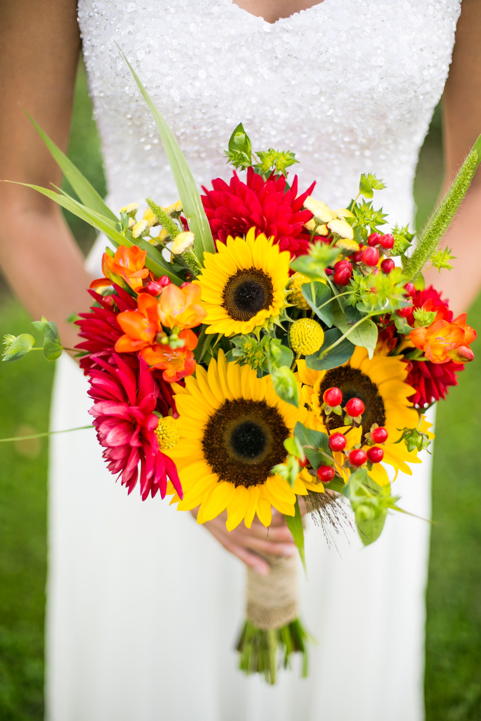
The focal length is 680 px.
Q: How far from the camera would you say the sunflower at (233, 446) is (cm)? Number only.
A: 58.3
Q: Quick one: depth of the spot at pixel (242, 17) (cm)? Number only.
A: 75.1
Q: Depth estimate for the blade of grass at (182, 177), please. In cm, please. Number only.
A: 56.2
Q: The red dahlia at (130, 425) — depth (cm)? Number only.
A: 51.7
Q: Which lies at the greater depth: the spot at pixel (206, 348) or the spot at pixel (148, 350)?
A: spot at pixel (206, 348)
